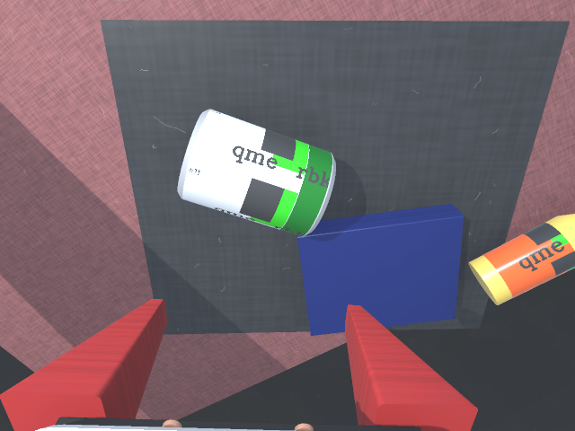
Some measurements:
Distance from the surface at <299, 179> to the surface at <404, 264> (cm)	15.3 centimeters
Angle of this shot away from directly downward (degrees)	26 degrees
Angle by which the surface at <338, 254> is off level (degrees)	0 degrees
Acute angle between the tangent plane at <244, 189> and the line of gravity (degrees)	90 degrees
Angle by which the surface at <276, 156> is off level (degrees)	47 degrees
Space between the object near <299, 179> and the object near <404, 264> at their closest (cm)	1.2 centimeters
